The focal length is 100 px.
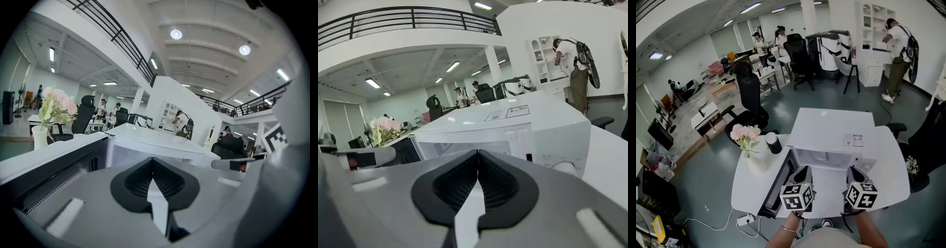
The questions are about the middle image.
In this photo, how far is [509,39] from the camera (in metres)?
2.33

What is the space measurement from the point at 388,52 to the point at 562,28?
12.713 ft

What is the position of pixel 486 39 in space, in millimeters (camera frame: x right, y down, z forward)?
(365, -2511, 2491)

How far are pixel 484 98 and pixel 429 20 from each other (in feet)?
8.37

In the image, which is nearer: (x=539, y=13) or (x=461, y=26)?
(x=539, y=13)

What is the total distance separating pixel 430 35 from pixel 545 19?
2794 millimetres

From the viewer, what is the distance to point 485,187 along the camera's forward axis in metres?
0.10

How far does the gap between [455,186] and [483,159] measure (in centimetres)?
3.6

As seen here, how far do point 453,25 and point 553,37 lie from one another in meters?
2.67

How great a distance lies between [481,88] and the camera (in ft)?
8.45

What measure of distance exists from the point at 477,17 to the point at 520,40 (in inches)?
68.79

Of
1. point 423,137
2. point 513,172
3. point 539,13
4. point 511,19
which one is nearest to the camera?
point 513,172

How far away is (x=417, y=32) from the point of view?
162.4 cm

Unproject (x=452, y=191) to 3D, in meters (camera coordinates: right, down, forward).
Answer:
(-0.018, 0.057, 0.083)

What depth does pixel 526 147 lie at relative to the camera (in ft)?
0.54

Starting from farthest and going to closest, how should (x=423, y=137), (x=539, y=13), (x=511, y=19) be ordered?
(x=511, y=19) → (x=539, y=13) → (x=423, y=137)

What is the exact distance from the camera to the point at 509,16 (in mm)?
1962

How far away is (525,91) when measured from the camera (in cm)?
255.7

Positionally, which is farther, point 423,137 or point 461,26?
point 461,26

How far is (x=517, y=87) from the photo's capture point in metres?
2.39

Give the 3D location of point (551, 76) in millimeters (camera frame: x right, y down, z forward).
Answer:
(1880, -1076, 1943)

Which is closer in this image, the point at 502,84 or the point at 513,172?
the point at 513,172

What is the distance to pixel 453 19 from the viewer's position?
205.6 cm
